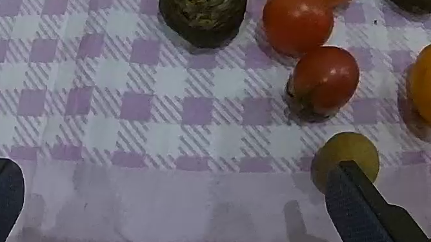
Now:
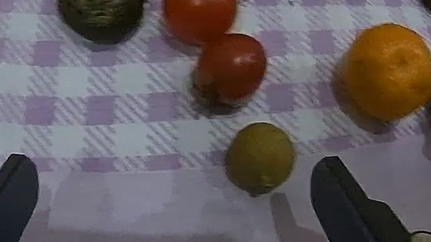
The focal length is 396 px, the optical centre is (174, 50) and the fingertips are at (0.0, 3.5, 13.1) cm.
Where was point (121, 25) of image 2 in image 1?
[222, 30]
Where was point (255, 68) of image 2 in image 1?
[348, 81]
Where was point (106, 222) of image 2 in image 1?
[193, 220]
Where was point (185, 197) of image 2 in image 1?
[273, 199]
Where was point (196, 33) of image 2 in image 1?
[294, 43]
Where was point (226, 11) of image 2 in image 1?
[324, 25]
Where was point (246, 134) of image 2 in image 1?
[337, 143]
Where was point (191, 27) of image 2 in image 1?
[290, 37]
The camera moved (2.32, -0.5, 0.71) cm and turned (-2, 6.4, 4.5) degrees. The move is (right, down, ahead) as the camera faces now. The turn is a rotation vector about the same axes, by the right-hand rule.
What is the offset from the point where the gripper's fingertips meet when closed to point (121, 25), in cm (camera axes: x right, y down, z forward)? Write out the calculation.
In image 1: (222, 30)
Lens distortion: small
Without the rotation = (222, 30) rotated by (2, -6.4, -4.5) degrees = (175, 14)
Disparity in x = 175 - 121 = 54 px
Pixels from centre = 175 - 174 = 1 px
Depth = (focal length · move right - pixels from centre · move ahead) / disparity = (396 · 2.32 - 1 · 0.71) / 54 = (918.72 - 0.71) / 54 = 918.01 / 54 = 17.0 cm
Right of the camera = (x - centre x) · depth / focal length = (121 - 174) · 17.0 / 396 = -2.3 cm
Down from the camera = (y - centre y) · depth / focal length = (25 - 50) · 17.0 / 396 = -1.1 cm
From the fingertips = (right, down, depth) - fingertips = (-2.3, -1.1, 17.0) - (0.0, 3.5, 13.1) = (-2.3, -4.6, 3.9) cm
If I closed now, would that point be between the fingertips? no
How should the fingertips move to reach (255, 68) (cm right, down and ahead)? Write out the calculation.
In image 1: (348, 81)
Lens distortion: too large to triangulate
Depth by eye ≈ 14.9 cm
Right of the camera = (x - centre x) · depth / focal length = (255 - 174) · 14.9 / 396 = 3.0 cm
Down from the camera = (y - centre y) · depth / focal length = (68 - 50) · 14.9 / 396 = 0.7 cm
From the fingertips = (right, down, depth) - fingertips = (3.0, 0.7, 14.9) - (0.0, 3.5, 13.1) = (3.0, -2.8, 1.8) cm
If I closed now, would that point be between the fingertips? no
